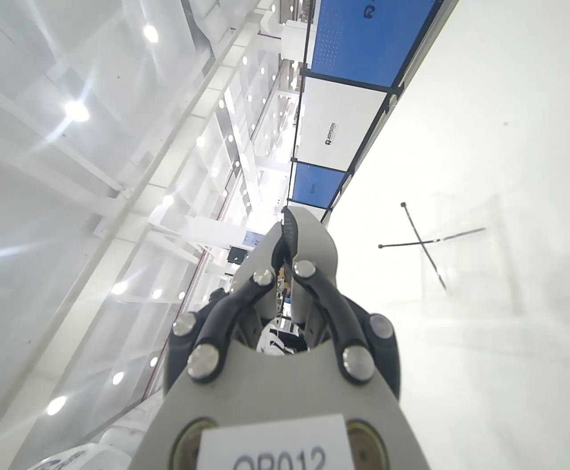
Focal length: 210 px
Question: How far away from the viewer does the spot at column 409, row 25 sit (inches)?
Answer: 68.3 inches

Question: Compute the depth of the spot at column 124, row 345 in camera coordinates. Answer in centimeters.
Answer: 577.5 centimeters

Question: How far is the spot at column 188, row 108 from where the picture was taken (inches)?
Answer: 278.6 inches

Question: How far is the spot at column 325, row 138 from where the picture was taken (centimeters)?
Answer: 293.8 centimeters

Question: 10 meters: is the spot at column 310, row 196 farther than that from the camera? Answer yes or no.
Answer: no

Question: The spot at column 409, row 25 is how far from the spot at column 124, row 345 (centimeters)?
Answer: 887.5 centimeters

